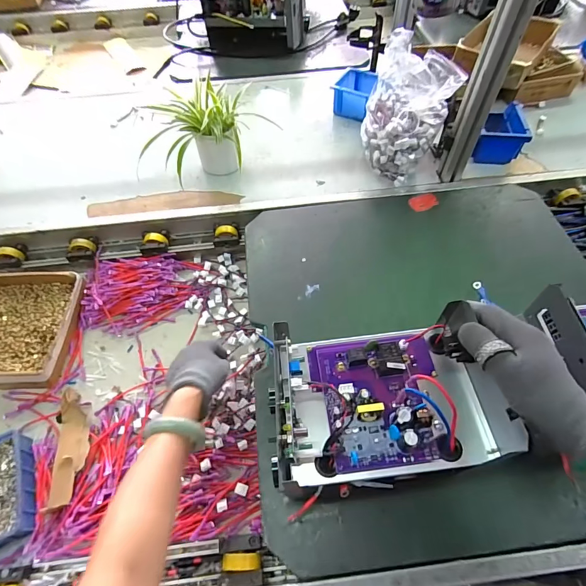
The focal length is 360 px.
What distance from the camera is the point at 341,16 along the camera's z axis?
1.176 m

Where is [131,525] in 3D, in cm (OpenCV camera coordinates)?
(-14.1, 20.3, 31.6)

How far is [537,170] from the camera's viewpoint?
2.495 ft

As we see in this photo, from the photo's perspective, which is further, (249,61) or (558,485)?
(249,61)

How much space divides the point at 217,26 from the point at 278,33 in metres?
0.180

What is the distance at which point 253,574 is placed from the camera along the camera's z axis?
1.450ft

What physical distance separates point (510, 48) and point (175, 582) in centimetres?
88.6

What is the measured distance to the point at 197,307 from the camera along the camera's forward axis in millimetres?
702

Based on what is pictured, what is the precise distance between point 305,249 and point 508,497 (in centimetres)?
47.4

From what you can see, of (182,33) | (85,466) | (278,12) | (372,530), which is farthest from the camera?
(182,33)

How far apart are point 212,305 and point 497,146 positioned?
0.676 metres

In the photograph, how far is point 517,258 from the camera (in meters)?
0.605

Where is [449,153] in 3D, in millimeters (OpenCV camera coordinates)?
(311, -277, 719)

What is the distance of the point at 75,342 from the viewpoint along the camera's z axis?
26.62 inches

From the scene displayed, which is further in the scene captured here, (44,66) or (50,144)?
(44,66)

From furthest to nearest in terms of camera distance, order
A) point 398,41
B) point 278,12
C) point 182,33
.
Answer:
point 182,33
point 278,12
point 398,41

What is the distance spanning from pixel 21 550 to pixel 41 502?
0.187ft

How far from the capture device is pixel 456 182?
0.754 metres

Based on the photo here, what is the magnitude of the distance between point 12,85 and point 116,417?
122.4cm

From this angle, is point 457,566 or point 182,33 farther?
point 182,33

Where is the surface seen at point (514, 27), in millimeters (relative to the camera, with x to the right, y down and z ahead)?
(325, -390, 532)

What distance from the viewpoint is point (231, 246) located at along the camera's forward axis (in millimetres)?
743

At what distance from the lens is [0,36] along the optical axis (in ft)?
4.261
